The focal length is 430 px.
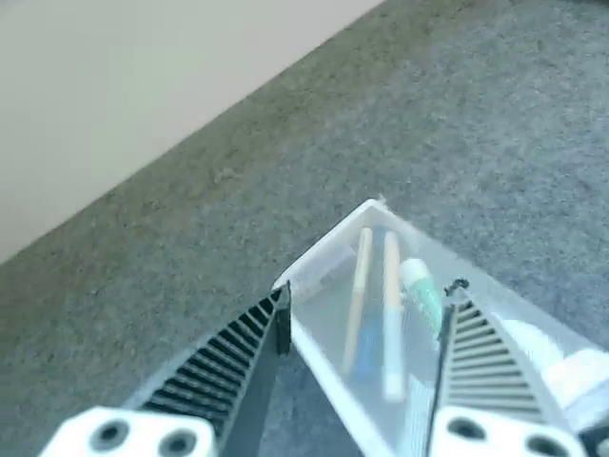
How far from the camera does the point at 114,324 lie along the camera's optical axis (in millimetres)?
400

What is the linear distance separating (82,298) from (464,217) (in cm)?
36.9

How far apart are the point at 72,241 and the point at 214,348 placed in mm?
443

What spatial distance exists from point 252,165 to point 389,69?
0.20 m

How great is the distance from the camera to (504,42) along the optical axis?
47.1 centimetres

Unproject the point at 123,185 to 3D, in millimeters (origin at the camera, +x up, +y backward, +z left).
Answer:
(53, -509, 214)

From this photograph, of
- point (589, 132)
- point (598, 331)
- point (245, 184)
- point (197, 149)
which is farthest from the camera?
point (197, 149)

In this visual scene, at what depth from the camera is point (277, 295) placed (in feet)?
0.44

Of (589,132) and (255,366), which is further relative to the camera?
(589,132)

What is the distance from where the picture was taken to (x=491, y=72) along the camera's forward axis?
449mm

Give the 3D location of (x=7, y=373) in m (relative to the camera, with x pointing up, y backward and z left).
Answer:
(-0.135, -0.403, 0.279)

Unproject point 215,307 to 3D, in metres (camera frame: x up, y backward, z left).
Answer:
(-0.068, -0.381, 0.079)

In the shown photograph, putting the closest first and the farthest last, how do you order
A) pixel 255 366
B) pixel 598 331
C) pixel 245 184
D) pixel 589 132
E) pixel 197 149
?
pixel 255 366
pixel 598 331
pixel 589 132
pixel 245 184
pixel 197 149

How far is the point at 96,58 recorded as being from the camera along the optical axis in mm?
436

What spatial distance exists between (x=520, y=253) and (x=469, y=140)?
0.13 meters

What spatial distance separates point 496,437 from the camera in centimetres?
7.3

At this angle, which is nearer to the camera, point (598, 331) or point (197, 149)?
point (598, 331)

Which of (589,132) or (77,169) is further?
(77,169)

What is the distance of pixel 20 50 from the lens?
0.40m

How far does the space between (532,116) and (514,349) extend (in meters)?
0.37

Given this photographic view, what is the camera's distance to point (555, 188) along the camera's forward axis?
35.4 centimetres

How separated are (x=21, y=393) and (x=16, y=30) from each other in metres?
0.33

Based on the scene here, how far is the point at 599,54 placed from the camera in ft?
1.39
